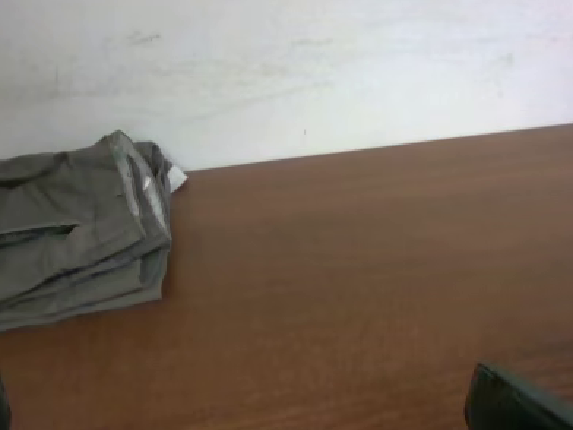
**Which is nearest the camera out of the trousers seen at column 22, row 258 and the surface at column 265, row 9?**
The trousers seen at column 22, row 258

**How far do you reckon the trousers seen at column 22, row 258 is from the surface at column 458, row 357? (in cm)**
34.7 centimeters

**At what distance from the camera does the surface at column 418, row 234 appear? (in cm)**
46.6 centimeters

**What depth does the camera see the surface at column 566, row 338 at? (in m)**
0.342 meters

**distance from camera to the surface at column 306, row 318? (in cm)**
36.9 centimeters

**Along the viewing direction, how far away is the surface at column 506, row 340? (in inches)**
13.5 inches

